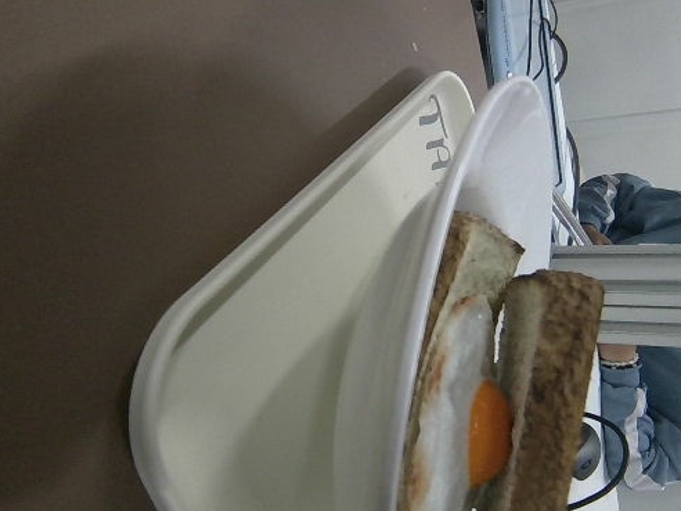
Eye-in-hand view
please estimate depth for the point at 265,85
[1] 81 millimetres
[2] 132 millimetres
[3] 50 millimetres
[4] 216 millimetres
[4]
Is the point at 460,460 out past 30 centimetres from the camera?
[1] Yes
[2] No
[2]
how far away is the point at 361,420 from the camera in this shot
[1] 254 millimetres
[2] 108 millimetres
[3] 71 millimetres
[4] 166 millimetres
[4]
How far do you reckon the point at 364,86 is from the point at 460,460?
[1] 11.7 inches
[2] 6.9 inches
[2]
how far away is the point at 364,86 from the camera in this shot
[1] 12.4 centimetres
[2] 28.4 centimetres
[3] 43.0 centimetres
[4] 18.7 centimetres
[2]
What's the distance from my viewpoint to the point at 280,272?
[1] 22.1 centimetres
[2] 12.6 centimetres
[1]
